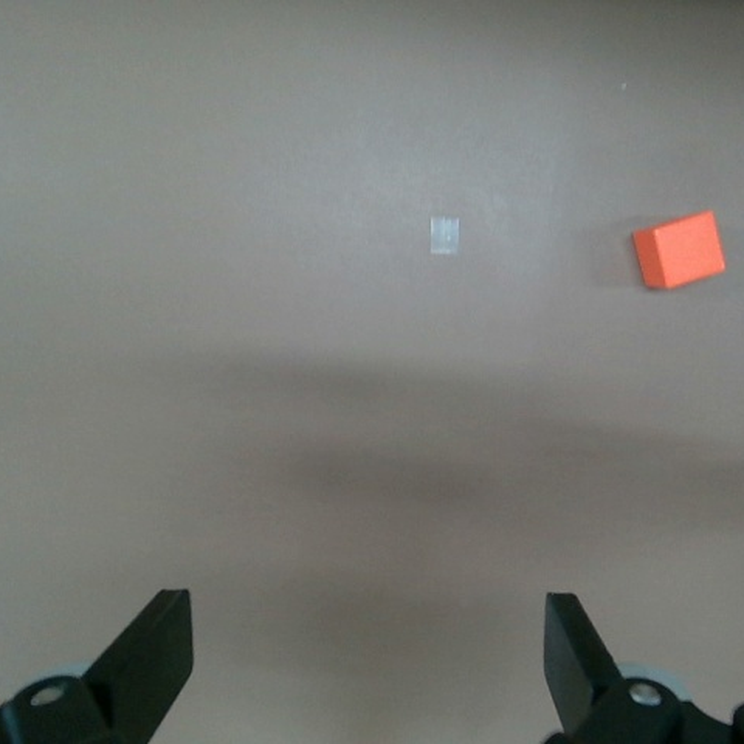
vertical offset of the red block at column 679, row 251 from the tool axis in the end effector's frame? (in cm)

Up by 13.6 centimetres

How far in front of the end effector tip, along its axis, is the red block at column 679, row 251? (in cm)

~32.7 centimetres

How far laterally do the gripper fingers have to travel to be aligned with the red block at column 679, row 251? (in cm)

Right by 22.7 centimetres

